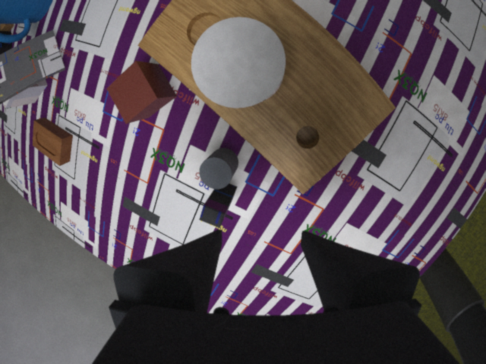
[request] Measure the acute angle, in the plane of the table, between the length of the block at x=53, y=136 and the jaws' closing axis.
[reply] 24°.
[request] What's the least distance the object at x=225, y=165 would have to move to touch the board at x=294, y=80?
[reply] 20 mm.
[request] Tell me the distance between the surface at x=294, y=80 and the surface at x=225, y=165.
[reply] 86 mm.
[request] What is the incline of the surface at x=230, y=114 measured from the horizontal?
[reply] 0°.
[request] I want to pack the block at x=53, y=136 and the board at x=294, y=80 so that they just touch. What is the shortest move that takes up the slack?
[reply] 147 mm.
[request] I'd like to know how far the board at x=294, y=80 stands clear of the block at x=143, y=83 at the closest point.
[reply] 6 mm.
